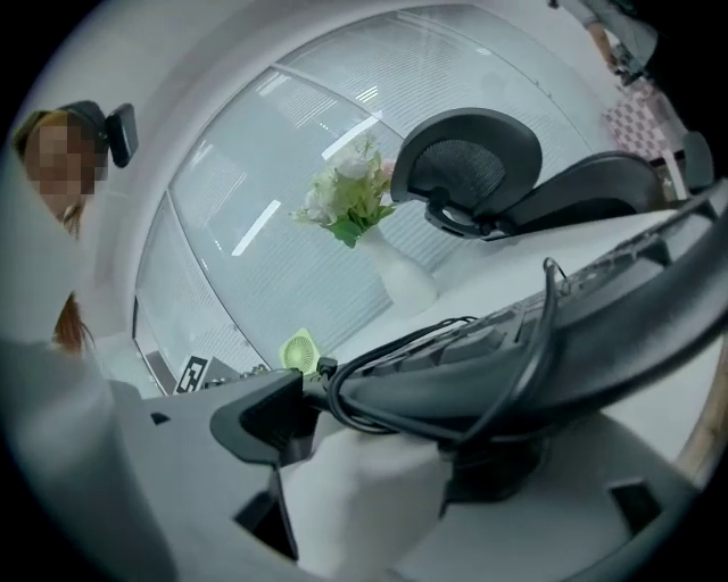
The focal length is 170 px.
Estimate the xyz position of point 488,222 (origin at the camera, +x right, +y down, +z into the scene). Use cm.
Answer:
(20.0, -11.6, 24.1)

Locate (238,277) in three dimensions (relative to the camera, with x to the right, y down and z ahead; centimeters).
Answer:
(-56.1, -5.8, 63.3)

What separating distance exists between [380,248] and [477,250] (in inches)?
9.97

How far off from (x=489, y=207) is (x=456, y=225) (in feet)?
0.205

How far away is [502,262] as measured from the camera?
0.241 meters

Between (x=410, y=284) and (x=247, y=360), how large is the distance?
818 mm

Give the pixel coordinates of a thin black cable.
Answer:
(547, 342)

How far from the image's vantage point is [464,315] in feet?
0.703

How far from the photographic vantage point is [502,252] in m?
0.266

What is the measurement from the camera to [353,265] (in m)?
0.591

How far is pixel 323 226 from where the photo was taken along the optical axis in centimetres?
29.1

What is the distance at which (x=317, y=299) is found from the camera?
61.8cm

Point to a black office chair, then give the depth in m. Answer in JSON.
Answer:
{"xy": [478, 169], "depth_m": 0.174}

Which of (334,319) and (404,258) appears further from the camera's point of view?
(334,319)

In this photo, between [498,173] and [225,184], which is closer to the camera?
[498,173]

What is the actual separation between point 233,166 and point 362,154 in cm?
80.5

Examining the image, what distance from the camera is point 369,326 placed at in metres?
0.546

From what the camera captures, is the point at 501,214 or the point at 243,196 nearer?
the point at 501,214

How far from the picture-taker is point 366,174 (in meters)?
0.236
